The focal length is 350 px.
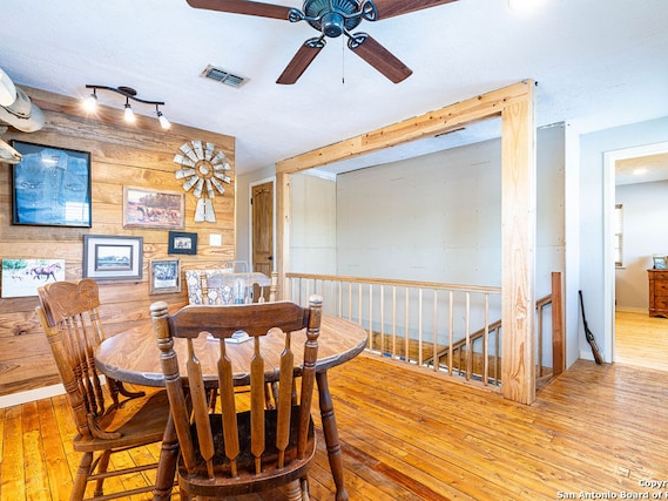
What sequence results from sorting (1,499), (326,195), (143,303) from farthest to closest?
(326,195)
(143,303)
(1,499)

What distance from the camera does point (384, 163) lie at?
5170 mm

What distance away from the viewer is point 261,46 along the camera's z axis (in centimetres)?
214

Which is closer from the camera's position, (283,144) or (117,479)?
(117,479)

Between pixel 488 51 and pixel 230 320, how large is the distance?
7.38ft

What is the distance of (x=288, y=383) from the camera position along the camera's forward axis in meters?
1.06

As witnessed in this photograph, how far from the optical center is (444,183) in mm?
4481

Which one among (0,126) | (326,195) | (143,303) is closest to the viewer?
(0,126)

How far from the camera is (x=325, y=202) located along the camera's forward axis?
5.77m

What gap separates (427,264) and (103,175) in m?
3.74

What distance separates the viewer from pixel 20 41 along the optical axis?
2.12 meters

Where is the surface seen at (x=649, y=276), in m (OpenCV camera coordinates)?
(5.36, 0.44, 5.81)

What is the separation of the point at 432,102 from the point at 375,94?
0.51 meters

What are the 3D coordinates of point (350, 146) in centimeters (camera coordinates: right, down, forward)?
(18, -115, 384)

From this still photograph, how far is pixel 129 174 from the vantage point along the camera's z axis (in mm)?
3174

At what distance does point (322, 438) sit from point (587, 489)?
1342 mm

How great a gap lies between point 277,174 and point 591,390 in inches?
162

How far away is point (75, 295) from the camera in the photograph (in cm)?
156

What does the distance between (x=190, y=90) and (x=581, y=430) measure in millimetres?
3608

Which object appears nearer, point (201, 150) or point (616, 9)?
point (616, 9)

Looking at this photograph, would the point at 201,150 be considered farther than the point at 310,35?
Yes

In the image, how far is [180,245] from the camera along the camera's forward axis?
3447 millimetres

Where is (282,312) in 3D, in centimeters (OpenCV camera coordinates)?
(-15, 18, 100)
